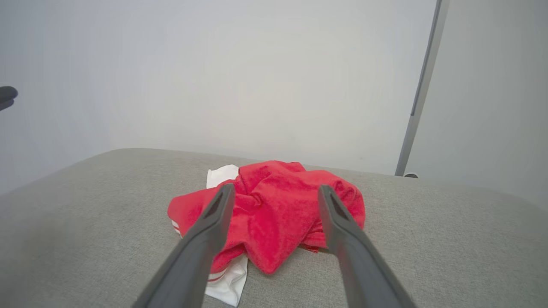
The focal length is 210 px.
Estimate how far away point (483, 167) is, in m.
0.585
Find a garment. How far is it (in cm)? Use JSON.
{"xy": [276, 220], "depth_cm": 22.5}
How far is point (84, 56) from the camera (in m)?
0.748
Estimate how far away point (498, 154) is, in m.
0.561
